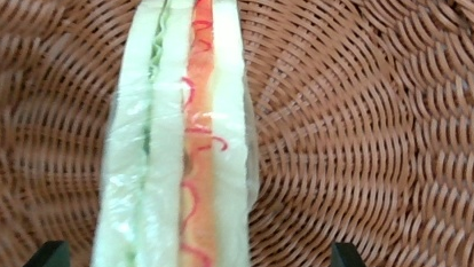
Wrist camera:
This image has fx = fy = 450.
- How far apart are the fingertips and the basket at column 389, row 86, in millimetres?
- around 135 mm
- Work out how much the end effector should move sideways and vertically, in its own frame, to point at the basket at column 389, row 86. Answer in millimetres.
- right 95 mm, up 50 mm
